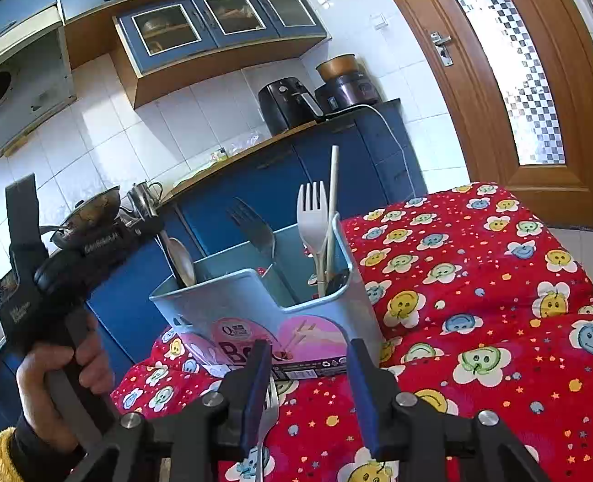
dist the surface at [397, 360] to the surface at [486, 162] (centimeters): 136.1
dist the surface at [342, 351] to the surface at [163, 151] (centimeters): 132.0
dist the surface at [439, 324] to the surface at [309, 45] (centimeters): 179.7
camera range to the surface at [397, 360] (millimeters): 205
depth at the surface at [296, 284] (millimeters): 251
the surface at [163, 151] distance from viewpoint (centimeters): 119.9
